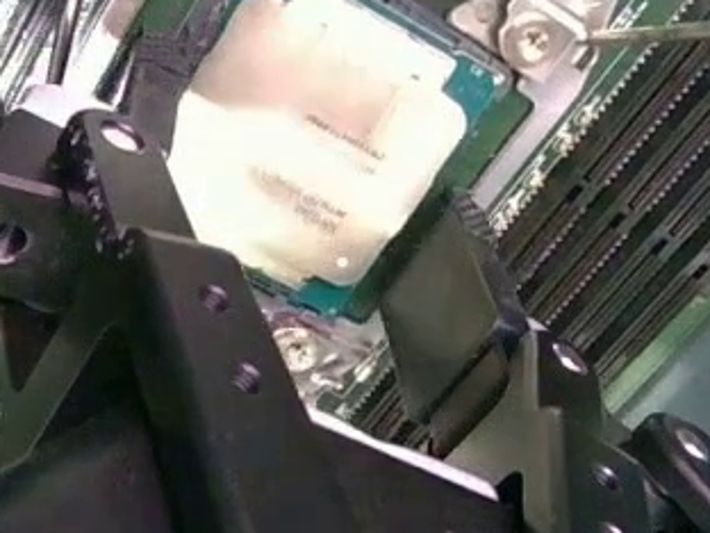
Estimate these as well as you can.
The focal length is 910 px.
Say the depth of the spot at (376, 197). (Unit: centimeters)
15.7 centimeters

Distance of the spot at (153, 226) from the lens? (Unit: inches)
3.9 inches

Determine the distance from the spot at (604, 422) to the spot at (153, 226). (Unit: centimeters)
6.4 centimeters

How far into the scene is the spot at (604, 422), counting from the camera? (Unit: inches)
4.8 inches

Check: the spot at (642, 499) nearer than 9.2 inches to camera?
yes

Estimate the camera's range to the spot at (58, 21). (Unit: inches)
5.6 inches

